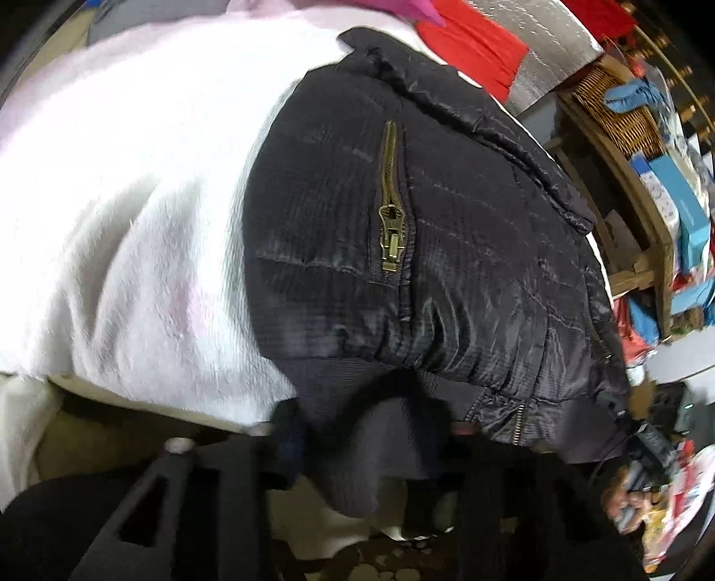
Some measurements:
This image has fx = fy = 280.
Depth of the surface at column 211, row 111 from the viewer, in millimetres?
125 millimetres, roughly.

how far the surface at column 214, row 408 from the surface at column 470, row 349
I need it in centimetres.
About 11.6 centimetres apart.

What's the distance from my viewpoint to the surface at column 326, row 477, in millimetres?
Roughly 96 millimetres from the viewpoint.

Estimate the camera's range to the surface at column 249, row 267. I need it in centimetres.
10.0 centimetres from the camera.

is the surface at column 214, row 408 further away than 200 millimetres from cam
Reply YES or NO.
NO

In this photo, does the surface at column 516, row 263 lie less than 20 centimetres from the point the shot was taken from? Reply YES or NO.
YES

